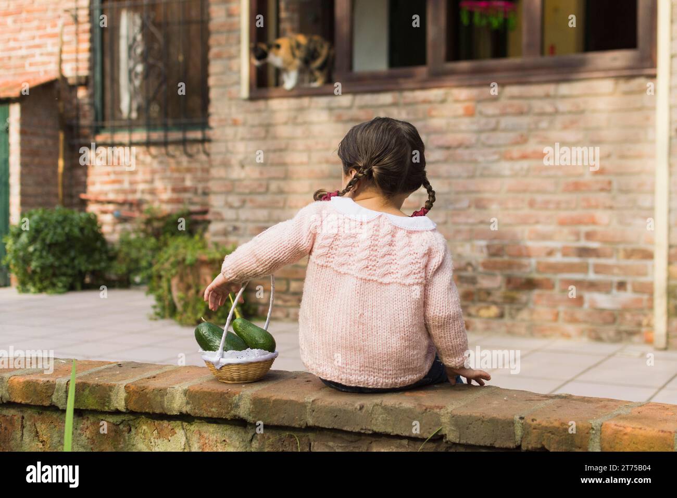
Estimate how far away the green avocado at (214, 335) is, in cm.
271.9
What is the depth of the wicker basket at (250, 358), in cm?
263.7
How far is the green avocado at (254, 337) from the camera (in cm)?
275.0
